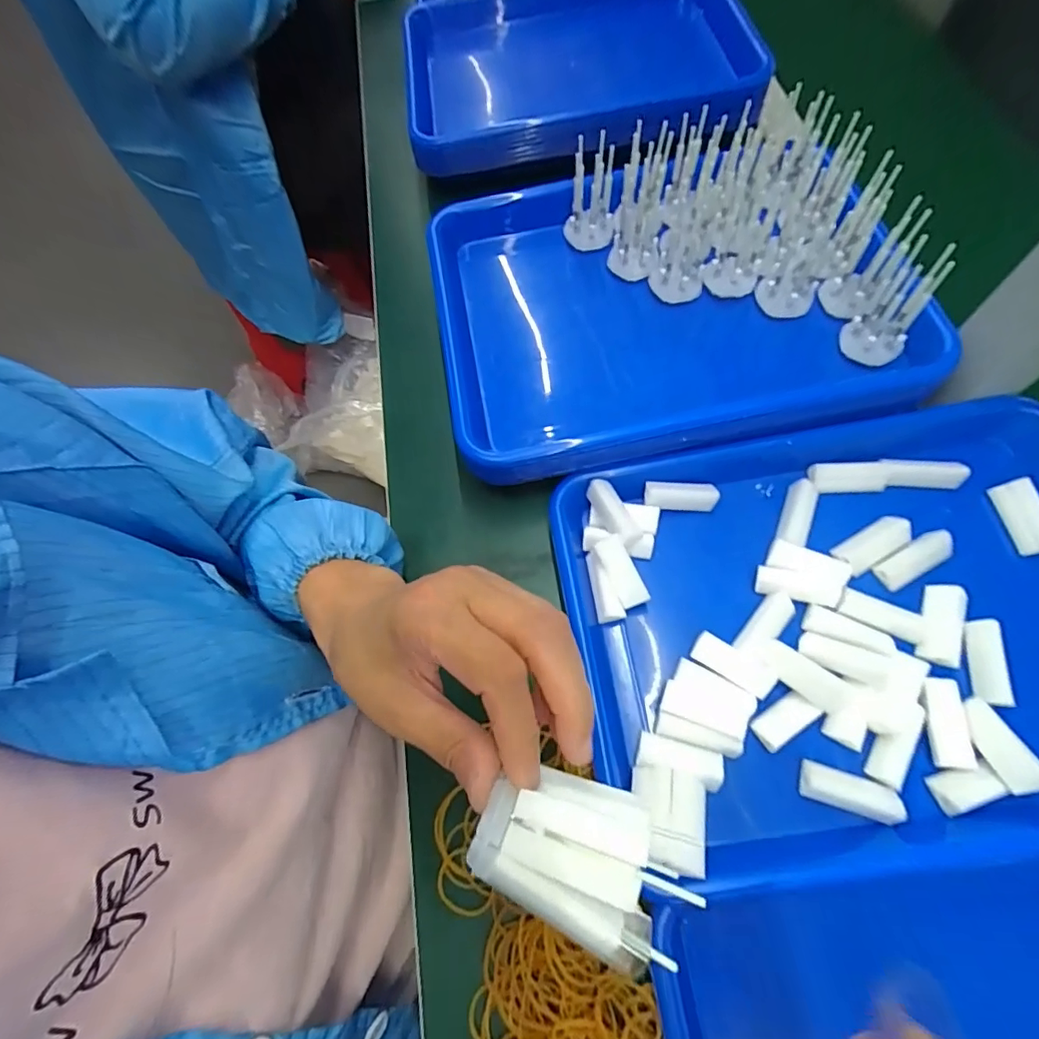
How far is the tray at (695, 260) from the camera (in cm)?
37.3
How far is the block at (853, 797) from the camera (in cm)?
27.9
